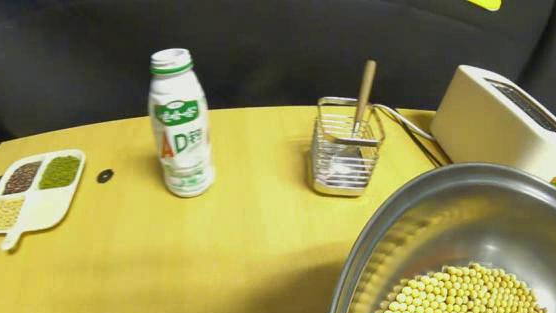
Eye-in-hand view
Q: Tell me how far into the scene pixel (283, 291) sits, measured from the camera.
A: 29.5 cm.
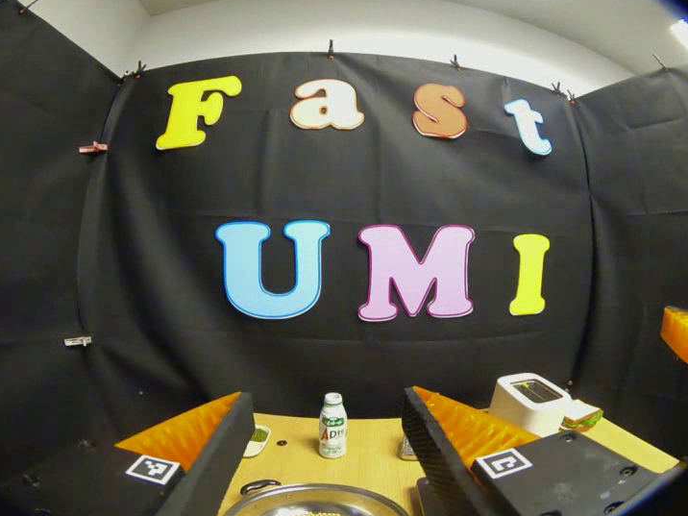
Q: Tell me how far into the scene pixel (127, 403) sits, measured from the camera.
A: 71.8 cm.
